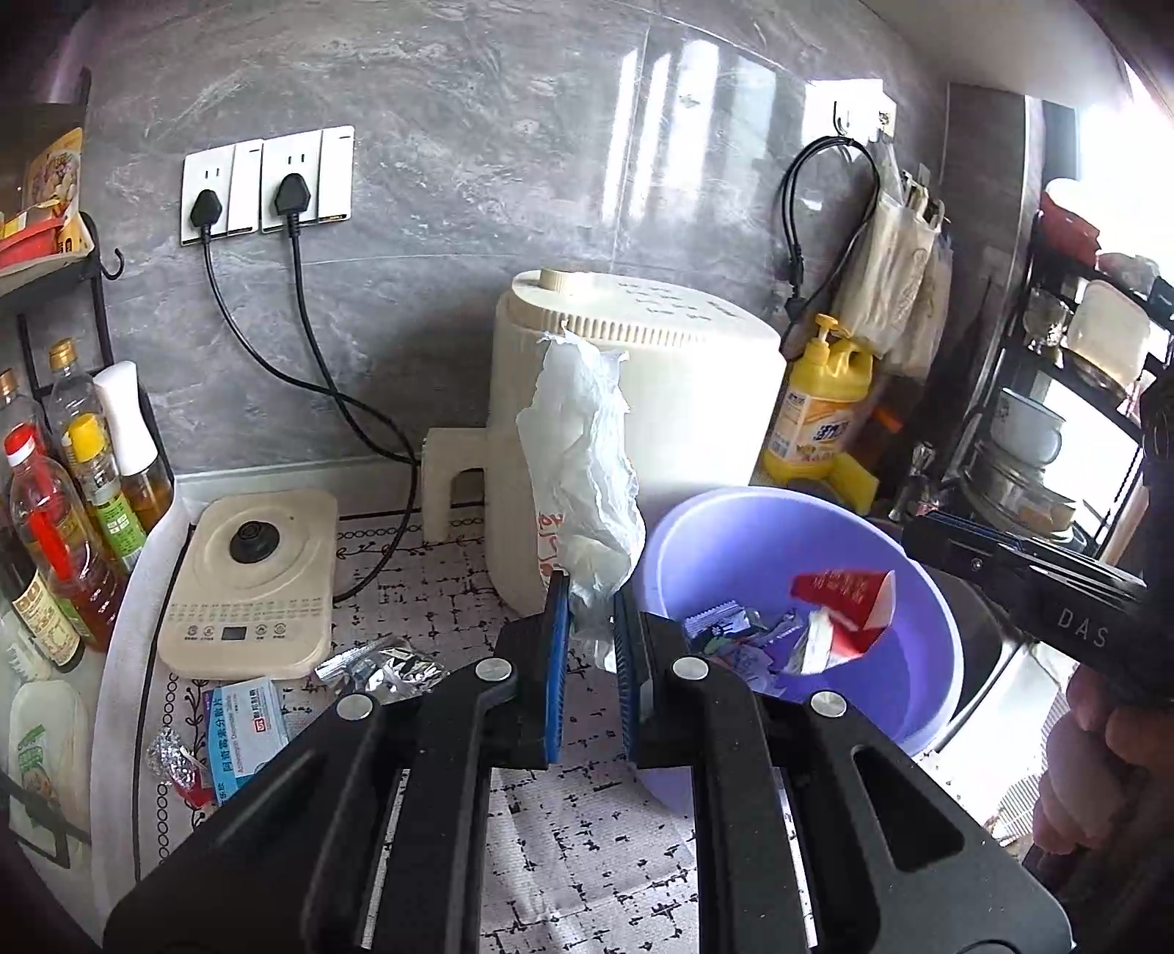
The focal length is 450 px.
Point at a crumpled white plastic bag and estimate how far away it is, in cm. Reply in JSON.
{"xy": [584, 470], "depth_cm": 11.3}
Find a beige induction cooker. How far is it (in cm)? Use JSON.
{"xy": [254, 580], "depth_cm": 30.9}
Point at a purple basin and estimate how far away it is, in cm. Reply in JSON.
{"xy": [910, 646], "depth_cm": 21.1}
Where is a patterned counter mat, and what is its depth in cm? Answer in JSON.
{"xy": [588, 845], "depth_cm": 21.3}
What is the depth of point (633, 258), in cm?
43.3
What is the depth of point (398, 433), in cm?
44.2
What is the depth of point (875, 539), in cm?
25.4
